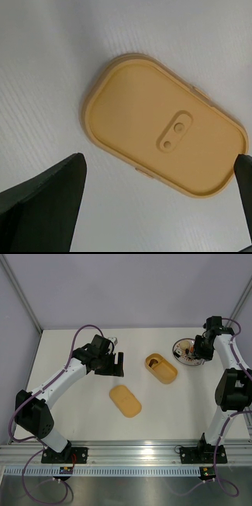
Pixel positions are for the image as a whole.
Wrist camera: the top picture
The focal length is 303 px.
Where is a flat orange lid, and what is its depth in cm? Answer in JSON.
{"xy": [163, 125], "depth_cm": 30.6}
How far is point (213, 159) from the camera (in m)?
0.336
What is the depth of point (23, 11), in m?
0.249
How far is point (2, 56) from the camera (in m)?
0.253
